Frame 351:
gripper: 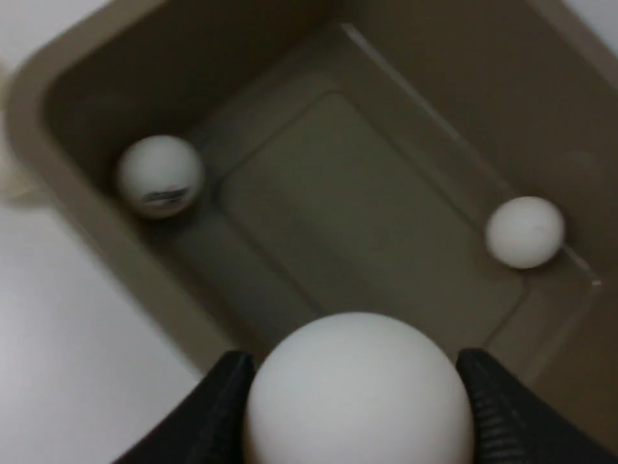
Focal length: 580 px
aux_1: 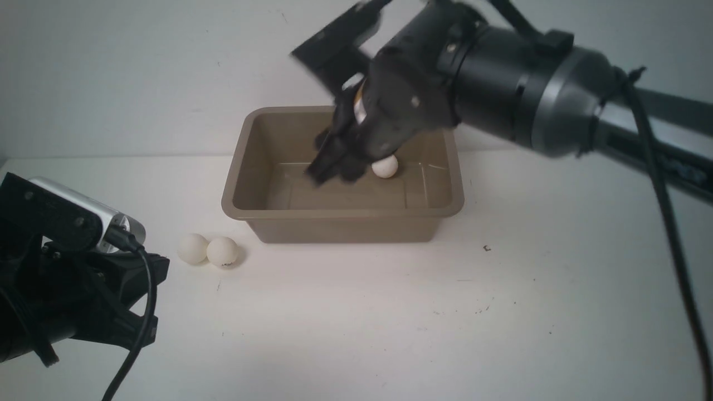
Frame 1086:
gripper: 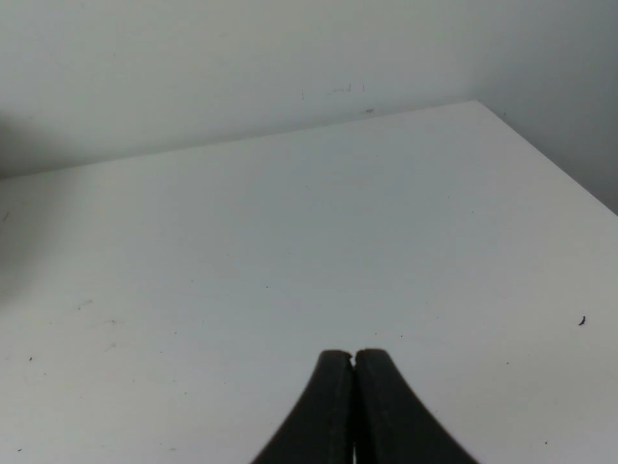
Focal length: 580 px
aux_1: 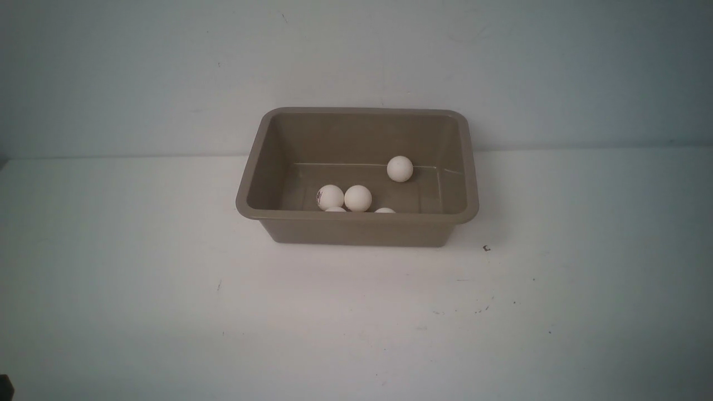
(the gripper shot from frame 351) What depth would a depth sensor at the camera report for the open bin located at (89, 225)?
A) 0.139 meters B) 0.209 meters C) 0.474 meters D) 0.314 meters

B

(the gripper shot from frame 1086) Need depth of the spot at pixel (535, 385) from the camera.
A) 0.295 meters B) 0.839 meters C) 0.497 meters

A

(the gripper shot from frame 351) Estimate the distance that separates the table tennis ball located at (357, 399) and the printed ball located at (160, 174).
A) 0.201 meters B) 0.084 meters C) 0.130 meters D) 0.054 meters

A

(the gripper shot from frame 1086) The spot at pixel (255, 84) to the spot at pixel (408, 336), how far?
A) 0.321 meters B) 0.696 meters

A

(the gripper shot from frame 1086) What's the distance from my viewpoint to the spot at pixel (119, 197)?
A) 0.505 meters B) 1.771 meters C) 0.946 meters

A

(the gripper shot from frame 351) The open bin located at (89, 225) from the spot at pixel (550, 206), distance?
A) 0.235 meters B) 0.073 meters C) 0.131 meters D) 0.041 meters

A

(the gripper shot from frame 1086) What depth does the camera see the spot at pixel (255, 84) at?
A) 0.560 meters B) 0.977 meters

A

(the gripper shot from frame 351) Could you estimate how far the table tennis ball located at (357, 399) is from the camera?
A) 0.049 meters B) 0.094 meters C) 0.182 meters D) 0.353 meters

B

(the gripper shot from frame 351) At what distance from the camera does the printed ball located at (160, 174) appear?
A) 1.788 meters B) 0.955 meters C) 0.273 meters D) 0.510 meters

C

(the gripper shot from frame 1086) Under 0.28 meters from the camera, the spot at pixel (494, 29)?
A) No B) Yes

A

